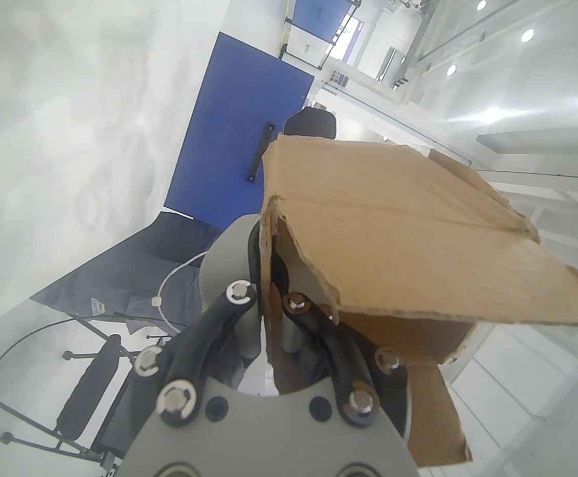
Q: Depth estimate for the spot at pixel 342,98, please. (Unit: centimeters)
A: 552.9
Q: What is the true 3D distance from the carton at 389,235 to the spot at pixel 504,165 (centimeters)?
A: 705.8
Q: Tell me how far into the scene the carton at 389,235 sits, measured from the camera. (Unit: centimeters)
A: 9.6
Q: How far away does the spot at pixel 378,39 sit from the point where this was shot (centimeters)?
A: 550.2
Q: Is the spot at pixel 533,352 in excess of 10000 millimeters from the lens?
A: No.
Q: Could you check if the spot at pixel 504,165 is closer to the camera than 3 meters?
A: No.
